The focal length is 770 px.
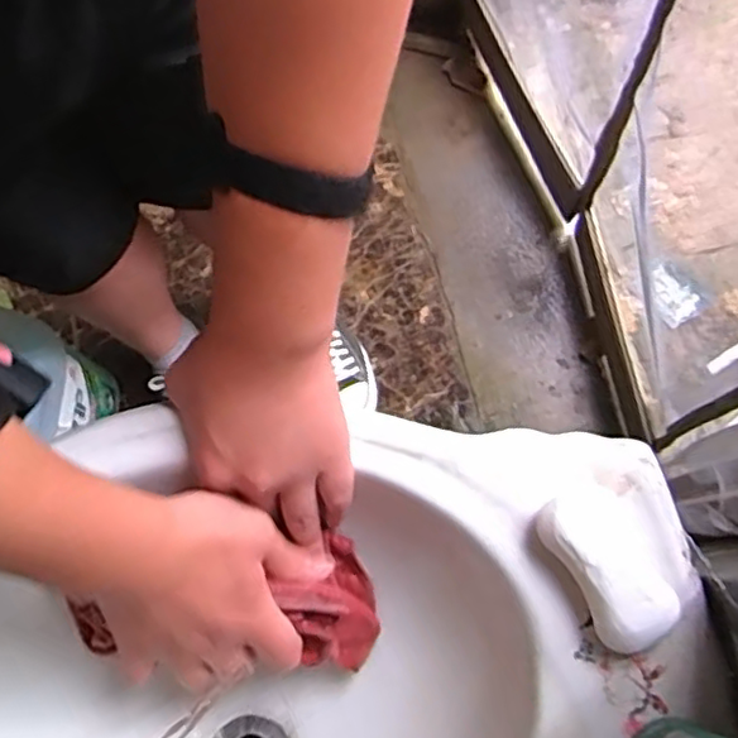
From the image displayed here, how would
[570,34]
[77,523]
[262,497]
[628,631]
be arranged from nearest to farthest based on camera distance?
[77,523] → [628,631] → [262,497] → [570,34]

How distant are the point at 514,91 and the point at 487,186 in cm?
15.3

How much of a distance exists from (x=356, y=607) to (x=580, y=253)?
85.6cm

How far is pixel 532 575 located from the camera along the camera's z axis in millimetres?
445

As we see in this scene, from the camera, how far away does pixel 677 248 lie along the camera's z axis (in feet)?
4.237

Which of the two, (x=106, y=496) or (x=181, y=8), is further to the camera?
(x=181, y=8)

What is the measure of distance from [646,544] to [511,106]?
0.982m

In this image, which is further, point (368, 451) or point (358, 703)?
point (358, 703)

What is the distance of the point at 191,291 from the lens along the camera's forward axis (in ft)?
4.099

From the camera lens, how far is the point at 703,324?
4.156ft

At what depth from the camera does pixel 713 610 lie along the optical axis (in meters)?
0.435

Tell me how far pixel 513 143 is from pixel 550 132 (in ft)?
0.346

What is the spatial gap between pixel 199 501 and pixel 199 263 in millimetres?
869

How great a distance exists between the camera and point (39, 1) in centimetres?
46.2

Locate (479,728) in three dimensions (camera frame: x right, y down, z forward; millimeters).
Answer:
(66, 215, 459)

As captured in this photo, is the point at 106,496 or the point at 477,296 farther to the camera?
the point at 477,296

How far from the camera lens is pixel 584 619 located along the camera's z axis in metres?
0.438

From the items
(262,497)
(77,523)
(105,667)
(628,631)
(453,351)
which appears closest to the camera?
(77,523)

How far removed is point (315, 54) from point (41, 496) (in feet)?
0.755

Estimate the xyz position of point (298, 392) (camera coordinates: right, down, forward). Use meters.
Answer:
(-0.038, 0.013, 0.414)

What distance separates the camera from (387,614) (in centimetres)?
51.2

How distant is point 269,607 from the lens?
0.464 meters

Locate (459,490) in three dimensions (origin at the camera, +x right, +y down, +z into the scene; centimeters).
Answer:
(5.4, 7.3, 45.9)
